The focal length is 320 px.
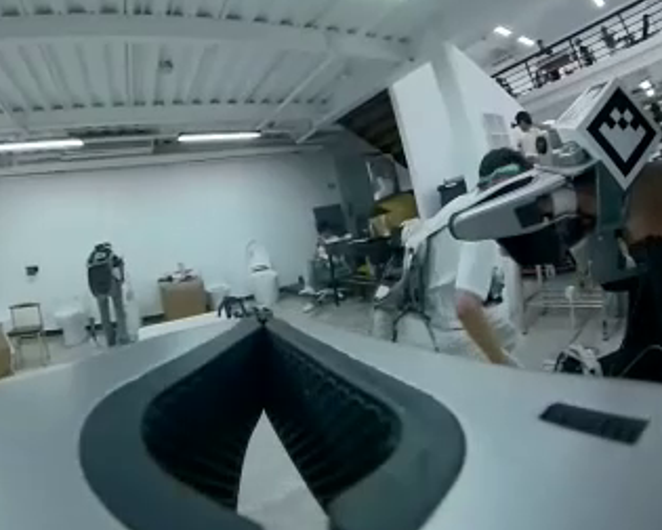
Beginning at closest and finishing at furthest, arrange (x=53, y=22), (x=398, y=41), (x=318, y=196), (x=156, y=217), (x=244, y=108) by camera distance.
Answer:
1. (x=53, y=22)
2. (x=398, y=41)
3. (x=244, y=108)
4. (x=156, y=217)
5. (x=318, y=196)

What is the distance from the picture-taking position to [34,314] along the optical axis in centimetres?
301.9

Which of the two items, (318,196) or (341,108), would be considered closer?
(341,108)

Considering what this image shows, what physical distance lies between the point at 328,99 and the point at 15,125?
4141 millimetres

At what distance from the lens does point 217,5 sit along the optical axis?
167.5 cm

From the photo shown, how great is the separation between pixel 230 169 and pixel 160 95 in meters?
1.881

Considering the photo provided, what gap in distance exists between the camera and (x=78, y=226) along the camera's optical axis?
3707mm

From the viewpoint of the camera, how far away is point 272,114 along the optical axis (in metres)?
3.888

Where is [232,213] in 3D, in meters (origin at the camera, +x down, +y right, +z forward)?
(-0.772, -1.557, 4.852)

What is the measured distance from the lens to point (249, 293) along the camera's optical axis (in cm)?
519.4

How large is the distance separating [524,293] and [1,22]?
462.1 centimetres

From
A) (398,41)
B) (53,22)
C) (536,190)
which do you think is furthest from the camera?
(398,41)

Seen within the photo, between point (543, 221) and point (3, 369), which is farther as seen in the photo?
point (3, 369)

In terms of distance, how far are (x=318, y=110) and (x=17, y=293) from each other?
17.140 feet

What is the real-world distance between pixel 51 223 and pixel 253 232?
310.3 centimetres

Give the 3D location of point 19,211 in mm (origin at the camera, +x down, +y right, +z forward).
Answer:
(-423, -4329, 3200)

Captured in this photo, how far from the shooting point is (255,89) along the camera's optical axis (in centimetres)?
333.9

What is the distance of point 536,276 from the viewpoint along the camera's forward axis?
9.540ft

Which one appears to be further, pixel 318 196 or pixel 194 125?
pixel 318 196

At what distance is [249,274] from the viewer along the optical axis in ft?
16.818

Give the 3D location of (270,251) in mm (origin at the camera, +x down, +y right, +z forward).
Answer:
(-202, -991, 5236)

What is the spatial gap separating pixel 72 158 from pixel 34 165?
565mm

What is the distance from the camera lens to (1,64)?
1403 millimetres
